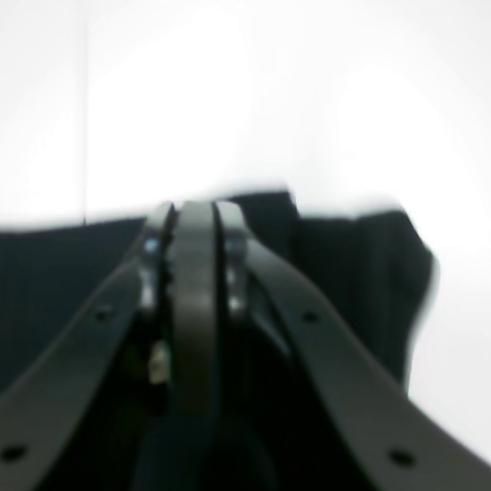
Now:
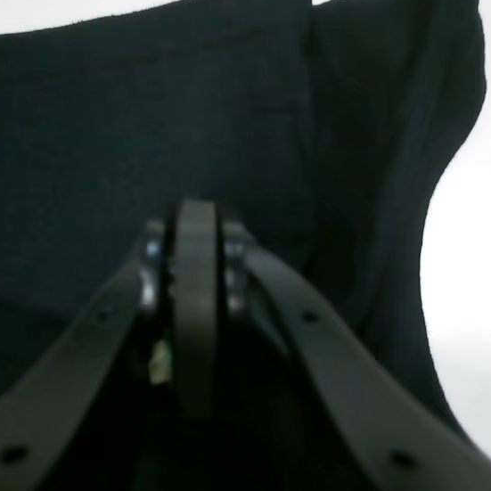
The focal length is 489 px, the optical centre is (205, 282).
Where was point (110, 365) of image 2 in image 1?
on the gripper
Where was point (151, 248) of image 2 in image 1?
on the gripper
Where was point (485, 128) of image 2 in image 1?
hidden
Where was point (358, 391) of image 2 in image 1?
on the gripper
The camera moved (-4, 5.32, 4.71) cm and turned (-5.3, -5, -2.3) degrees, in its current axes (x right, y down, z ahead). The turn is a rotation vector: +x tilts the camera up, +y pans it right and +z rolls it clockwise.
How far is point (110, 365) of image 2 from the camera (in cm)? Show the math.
Same point in image 1: it moves with the camera, so can't triangulate
Estimated depth ~ 7.4 cm
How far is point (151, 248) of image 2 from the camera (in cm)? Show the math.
Same point in image 1: it moves with the camera, so can't triangulate
Estimated depth ~ 10.3 cm
